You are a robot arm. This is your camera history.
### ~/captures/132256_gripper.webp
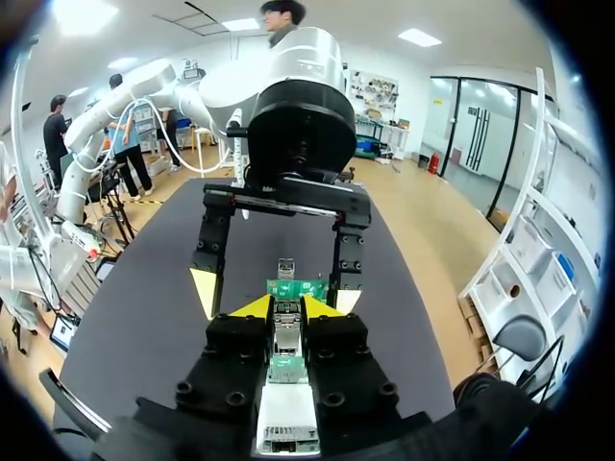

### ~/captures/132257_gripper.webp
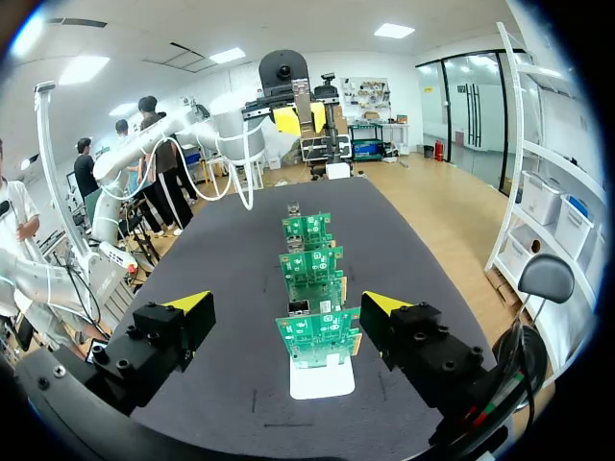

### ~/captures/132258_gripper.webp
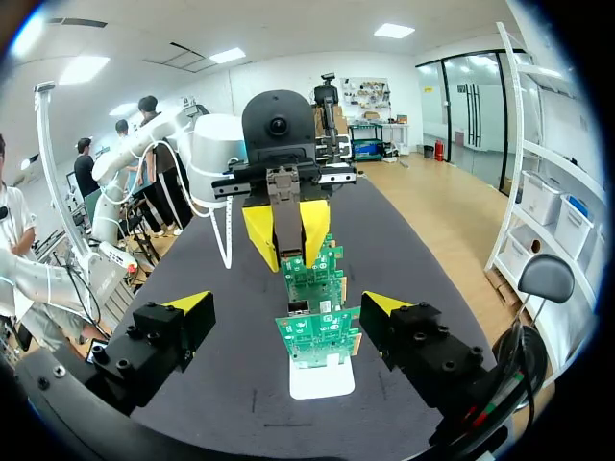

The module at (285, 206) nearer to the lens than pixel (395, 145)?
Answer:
yes
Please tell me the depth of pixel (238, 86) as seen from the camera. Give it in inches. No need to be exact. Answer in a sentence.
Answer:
Looking through the camera, pixel (238, 86) is about 127in away.
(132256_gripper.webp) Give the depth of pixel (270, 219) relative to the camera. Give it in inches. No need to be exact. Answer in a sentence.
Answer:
Pixel (270, 219) sits 20in from the camera.
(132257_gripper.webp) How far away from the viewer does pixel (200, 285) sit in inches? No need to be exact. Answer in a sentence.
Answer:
In camera coordinates, pixel (200, 285) has a depth of 15in.
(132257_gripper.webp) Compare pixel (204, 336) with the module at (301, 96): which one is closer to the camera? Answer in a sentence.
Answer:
Of pixel (204, 336) and the module at (301, 96), the one in front from the camera's view is pixel (204, 336).
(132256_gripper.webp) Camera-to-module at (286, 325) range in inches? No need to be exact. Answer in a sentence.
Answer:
The image puts the module at (286, 325) at a depth of 4in.
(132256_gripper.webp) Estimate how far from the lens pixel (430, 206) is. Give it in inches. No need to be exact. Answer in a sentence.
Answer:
The scene depth at pixel (430, 206) is 86in.
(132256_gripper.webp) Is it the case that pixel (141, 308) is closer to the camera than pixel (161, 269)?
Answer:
yes
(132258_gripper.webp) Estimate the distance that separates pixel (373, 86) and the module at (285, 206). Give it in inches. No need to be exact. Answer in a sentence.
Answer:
The module at (285, 206) lies at a distance from pixel (373, 86) of about 177in.
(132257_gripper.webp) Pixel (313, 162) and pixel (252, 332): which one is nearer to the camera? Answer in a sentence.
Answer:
When pixel (313, 162) and pixel (252, 332) are compared by distance to the camera, the closer is pixel (252, 332).
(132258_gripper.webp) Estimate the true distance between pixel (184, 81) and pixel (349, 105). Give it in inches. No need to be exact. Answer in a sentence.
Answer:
Pixel (184, 81) and pixel (349, 105) are 138in apart.
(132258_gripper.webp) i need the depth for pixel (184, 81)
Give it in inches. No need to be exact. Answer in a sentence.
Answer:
The depth of pixel (184, 81) is 118in.
